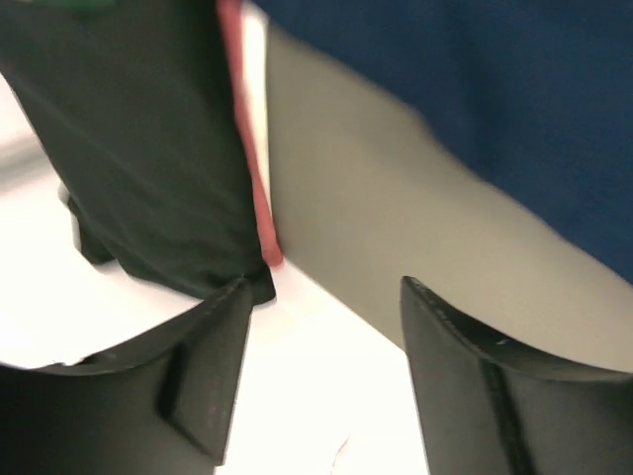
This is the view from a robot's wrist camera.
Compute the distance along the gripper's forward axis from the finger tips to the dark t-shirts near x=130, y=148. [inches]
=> 5.0 in
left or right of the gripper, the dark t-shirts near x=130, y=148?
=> Left
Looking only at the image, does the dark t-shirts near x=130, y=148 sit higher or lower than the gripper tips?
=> Higher
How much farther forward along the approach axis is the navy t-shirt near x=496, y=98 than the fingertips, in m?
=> 0.097 m
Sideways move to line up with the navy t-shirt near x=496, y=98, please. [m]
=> 0.086 m right
